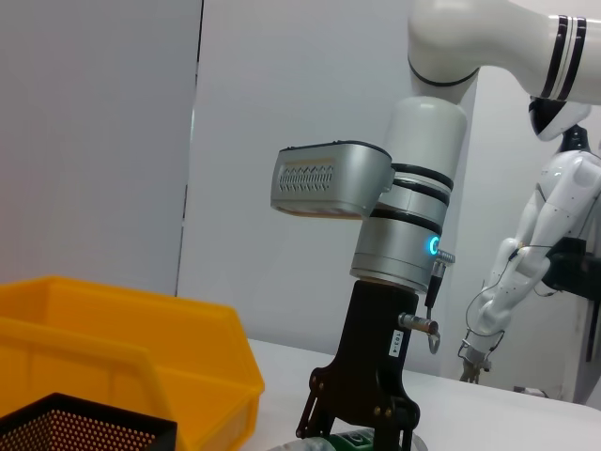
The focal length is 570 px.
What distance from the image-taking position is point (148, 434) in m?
0.283

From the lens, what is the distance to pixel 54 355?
37.3cm

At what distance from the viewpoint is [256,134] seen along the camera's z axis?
2.760ft

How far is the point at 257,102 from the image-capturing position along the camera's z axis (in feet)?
2.753

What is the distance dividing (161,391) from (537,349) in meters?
2.333

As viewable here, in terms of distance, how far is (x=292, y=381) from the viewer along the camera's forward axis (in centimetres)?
67.9

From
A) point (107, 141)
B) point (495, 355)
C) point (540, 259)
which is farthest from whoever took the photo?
point (495, 355)

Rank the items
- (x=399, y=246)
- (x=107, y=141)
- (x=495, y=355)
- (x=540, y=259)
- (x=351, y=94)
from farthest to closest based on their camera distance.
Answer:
1. (x=495, y=355)
2. (x=540, y=259)
3. (x=351, y=94)
4. (x=107, y=141)
5. (x=399, y=246)

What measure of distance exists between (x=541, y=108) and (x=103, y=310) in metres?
1.799

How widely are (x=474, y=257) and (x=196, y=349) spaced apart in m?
2.263

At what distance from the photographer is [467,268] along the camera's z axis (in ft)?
8.449

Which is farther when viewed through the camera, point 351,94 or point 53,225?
point 351,94

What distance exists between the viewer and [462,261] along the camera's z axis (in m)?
2.579

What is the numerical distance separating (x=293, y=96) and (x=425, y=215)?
0.452m

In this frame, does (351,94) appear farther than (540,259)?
No

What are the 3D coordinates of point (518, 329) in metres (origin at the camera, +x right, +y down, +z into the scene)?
(0.930, 0.419, 2.394)

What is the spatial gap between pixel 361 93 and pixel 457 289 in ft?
6.383

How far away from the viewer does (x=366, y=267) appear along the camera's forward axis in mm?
423

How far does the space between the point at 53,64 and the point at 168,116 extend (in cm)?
23.5

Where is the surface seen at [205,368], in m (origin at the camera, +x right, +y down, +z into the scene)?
(-0.075, 0.119, 0.485)

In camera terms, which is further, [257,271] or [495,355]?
[495,355]

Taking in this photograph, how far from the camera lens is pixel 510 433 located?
0.598 m

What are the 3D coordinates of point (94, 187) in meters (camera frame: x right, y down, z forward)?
(-0.227, -0.046, 0.653)
